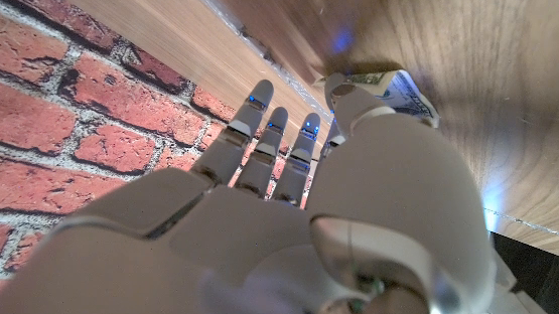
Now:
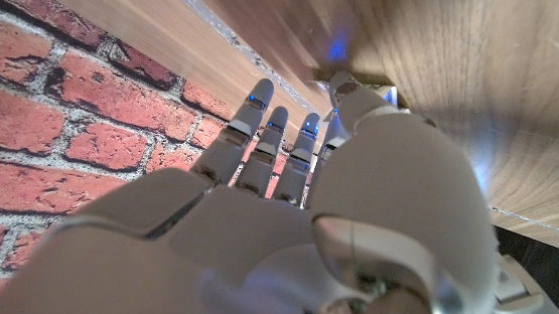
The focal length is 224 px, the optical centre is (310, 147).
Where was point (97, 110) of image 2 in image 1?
[107, 111]
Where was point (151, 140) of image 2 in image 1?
[159, 143]
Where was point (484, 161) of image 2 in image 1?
[511, 161]
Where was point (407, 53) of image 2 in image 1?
[428, 29]
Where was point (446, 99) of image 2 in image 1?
[471, 84]
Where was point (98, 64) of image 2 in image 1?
[111, 67]
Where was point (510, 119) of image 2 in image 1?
[546, 105]
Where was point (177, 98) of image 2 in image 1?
[187, 102]
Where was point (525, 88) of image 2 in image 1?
out of view
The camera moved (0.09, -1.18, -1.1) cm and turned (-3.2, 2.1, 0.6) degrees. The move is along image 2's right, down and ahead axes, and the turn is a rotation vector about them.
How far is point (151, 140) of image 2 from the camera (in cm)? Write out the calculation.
In image 1: (159, 143)
Lens distortion: small
Corrected for the turn = (159, 143) rotated by (3.2, -2.1, -0.6) degrees = (146, 132)
Disparity in y = 132 - 140 = -8 px, too small to triangulate
Estimated depth ≈ 36.2 cm
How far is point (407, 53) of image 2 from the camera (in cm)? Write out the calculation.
In image 1: (428, 29)
Lens distortion: small, but non-square pixels can throw off triangulation
Estimated depth ≈ 10.6 cm
